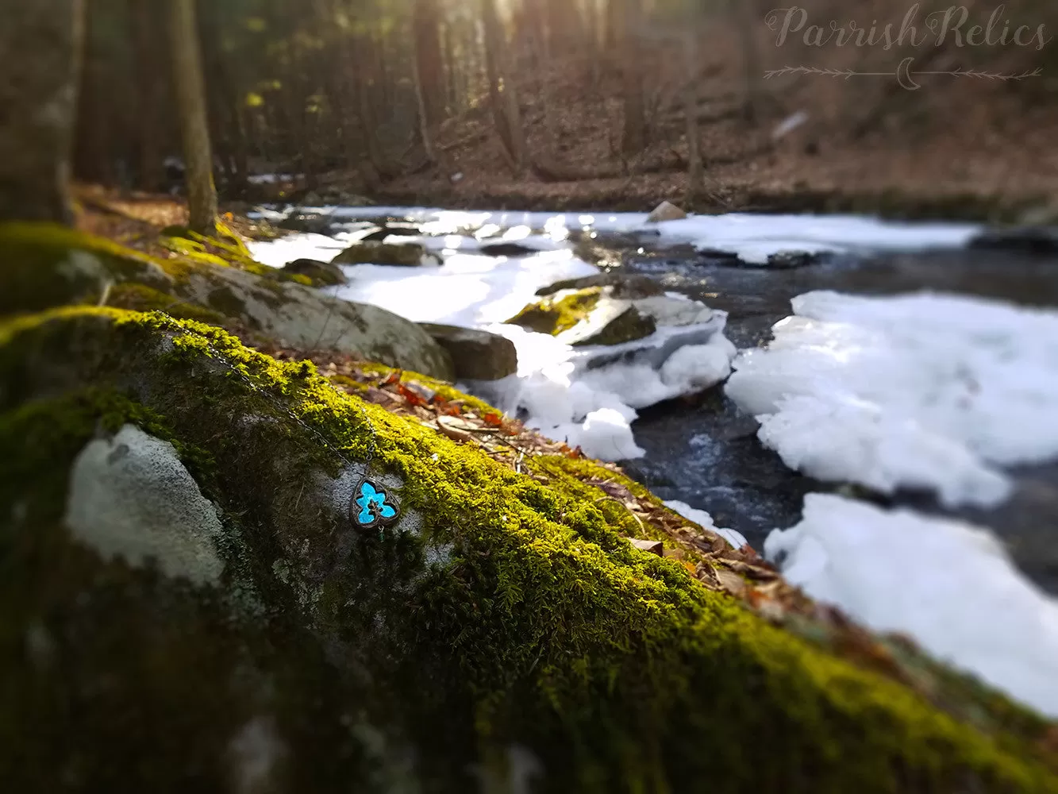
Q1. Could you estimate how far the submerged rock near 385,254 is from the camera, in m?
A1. 3.986 m

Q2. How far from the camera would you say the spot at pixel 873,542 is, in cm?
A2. 166.4 cm

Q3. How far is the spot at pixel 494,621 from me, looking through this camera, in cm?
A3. 217.3 cm

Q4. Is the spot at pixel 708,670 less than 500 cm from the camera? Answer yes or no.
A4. yes

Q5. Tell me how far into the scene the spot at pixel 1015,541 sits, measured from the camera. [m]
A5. 1.470 m

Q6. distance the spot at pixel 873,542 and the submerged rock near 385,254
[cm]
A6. 319.6 cm

